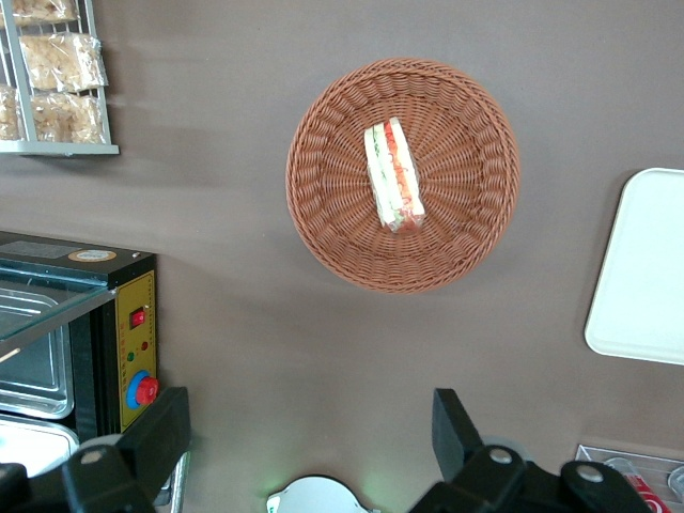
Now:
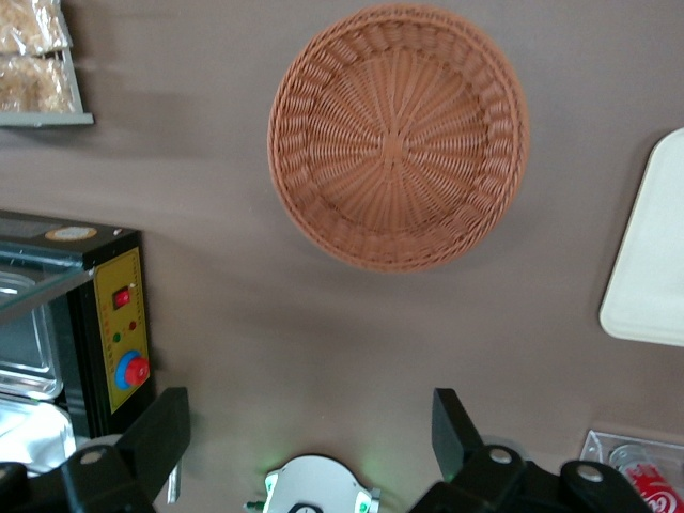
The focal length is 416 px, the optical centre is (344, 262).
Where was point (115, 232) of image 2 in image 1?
[134, 255]
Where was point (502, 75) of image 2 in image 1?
[496, 120]
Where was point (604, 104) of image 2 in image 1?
[582, 146]
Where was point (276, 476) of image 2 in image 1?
[278, 498]
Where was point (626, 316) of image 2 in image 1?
[609, 335]
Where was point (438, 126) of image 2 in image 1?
[439, 163]
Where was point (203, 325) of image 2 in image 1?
[212, 346]
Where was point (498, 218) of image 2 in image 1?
[494, 244]
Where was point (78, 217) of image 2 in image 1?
[97, 241]
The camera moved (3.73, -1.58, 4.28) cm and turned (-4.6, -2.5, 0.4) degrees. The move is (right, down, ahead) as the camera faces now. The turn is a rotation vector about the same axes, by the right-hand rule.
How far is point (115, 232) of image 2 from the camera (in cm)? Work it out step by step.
Same point in image 1: (134, 255)
Lens distortion: small
Corrected for the turn = (134, 255) rotated by (4.6, 2.5, -0.4) degrees = (155, 223)
Parallax in x = 155 - 115 = 40 px
Pixels from centre = 155 - 344 = -189 px
Depth = (focal length × move right - pixels from centre × move ahead) / parallax = (416 × 3.73 - (-189) × 4.28) / 40 = (1551.68 - (-808.92)) / 40 = 2360.6 / 40 = 59.0 cm
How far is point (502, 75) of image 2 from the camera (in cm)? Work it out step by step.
Same point in image 1: (496, 120)
Lens distortion: small
Corrected for the turn = (496, 120) rotated by (4.6, 2.5, -0.4) degrees = (521, 77)
Parallax in x = 521 - 502 = 19 px
Pixels from centre = 521 - 344 = 177 px
Depth = (focal length × move right - pixels from centre × move ahead) / parallax = (416 × 3.73 - 177 × 4.28) / 19 = (1551.68 - 757.56) / 19 = 794.12 / 19 = 41.8 cm
